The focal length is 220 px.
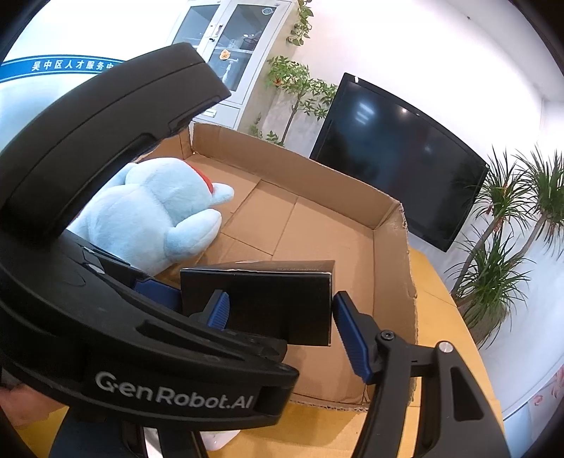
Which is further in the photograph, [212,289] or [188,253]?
[188,253]

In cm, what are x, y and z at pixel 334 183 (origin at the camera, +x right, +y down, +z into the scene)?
(10.6, -9.4, 38.5)

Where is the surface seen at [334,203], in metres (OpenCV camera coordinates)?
(0.110, -0.059, 0.404)

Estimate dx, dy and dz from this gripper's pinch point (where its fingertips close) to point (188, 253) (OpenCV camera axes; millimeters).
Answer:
(-84, -18, 63)

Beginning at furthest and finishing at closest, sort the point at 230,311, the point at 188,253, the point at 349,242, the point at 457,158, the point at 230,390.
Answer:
the point at 457,158 > the point at 349,242 > the point at 188,253 > the point at 230,311 > the point at 230,390

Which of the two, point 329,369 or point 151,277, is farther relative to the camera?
point 329,369

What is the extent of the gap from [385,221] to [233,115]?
98.4 centimetres

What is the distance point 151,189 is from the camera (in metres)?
0.197

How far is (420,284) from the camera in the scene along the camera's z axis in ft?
1.805

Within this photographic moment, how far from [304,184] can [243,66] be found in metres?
0.984

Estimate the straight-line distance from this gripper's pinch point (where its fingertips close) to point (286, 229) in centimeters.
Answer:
21.8

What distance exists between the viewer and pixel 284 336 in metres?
0.113

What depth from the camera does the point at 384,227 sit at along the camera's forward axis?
0.376 meters

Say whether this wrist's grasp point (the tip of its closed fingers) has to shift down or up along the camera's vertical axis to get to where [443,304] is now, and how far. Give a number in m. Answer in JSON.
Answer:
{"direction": "down", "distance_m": 0.181}

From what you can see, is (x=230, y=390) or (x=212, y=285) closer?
(x=230, y=390)

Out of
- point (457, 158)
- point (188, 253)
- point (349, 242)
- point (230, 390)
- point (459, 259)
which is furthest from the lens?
point (459, 259)

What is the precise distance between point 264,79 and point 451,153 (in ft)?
3.716

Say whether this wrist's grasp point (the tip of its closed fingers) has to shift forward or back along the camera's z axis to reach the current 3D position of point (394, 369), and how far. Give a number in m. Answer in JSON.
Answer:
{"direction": "back", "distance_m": 0.071}

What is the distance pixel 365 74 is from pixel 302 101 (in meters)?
0.445

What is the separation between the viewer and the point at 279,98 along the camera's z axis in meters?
1.237

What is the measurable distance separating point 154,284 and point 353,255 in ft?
0.992

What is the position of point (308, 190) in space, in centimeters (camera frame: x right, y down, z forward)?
(5.9, -8.3, 40.5)

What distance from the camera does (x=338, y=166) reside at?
3.659 ft

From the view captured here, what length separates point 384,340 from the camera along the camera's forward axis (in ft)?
0.243

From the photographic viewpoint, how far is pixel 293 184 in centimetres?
40.6

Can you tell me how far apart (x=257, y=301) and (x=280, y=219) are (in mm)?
249

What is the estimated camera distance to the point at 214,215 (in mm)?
228
